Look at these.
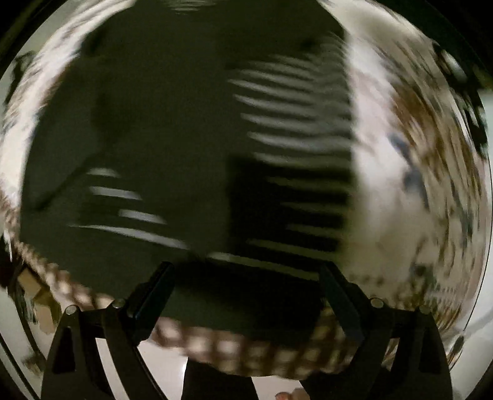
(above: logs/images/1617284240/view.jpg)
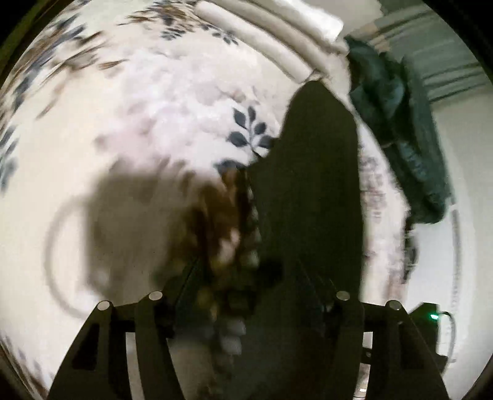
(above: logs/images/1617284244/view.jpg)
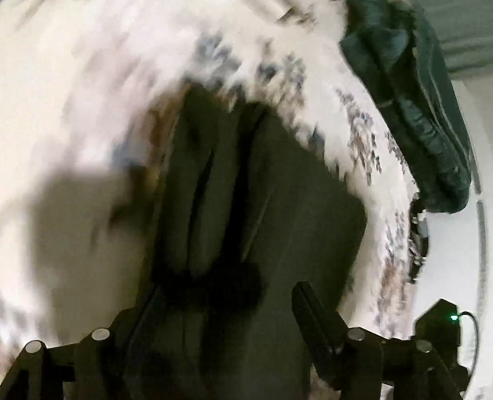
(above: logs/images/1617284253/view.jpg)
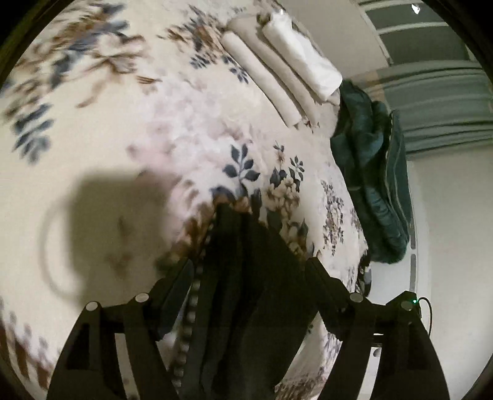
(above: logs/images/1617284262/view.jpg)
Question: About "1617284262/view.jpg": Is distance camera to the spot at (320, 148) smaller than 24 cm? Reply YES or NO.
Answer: NO

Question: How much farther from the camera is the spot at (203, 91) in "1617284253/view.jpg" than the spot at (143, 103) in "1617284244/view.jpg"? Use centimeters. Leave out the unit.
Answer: 9.5

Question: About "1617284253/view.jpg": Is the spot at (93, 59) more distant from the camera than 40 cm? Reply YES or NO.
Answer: NO

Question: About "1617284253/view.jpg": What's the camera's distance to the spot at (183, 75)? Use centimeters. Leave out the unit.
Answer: 23.6

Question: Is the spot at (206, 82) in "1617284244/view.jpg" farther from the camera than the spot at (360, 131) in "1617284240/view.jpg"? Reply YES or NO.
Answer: YES

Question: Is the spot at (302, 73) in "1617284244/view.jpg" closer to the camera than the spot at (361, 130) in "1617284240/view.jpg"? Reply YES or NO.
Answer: NO

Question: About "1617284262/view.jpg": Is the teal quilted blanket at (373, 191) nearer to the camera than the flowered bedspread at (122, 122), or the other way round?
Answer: flowered bedspread

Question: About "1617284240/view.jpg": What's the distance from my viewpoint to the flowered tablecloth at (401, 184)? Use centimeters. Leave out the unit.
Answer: 14.5

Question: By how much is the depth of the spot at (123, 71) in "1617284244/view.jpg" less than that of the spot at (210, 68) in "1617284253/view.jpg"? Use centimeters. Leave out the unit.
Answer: 12.7

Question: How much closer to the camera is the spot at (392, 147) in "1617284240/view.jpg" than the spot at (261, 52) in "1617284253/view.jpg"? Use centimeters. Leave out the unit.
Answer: 18.6

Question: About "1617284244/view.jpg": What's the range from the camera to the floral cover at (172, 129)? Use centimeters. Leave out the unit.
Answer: 17.1

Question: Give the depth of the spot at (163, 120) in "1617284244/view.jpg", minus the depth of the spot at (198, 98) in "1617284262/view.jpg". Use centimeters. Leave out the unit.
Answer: -6.8

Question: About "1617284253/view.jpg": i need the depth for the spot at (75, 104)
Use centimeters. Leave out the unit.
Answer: 15.9

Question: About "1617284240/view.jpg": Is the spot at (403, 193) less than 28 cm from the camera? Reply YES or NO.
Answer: YES

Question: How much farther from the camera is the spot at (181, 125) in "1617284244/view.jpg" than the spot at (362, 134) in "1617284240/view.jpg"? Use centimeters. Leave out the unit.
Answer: 2.8

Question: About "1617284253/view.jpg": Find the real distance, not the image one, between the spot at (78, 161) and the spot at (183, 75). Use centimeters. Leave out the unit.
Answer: 14.4

